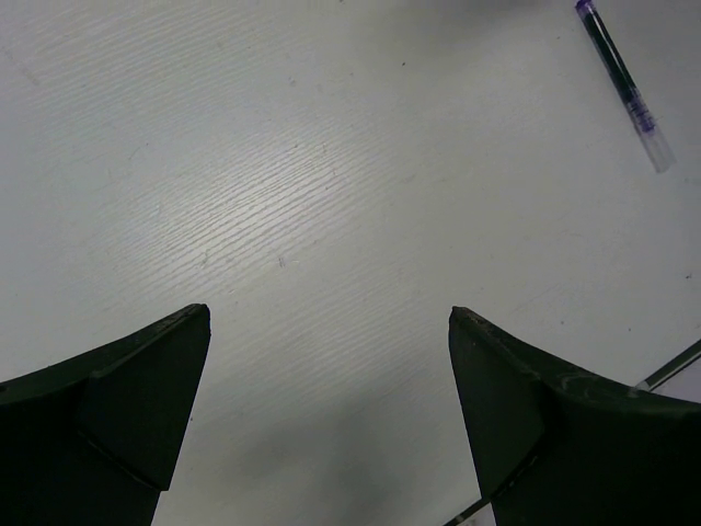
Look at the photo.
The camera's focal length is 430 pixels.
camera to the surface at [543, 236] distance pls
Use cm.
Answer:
30 cm
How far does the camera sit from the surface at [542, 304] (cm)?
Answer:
30 cm
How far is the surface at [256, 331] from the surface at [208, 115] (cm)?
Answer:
14 cm
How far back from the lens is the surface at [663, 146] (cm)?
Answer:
32 cm
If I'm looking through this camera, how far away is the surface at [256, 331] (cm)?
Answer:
27 cm
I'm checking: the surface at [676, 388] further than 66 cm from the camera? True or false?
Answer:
false
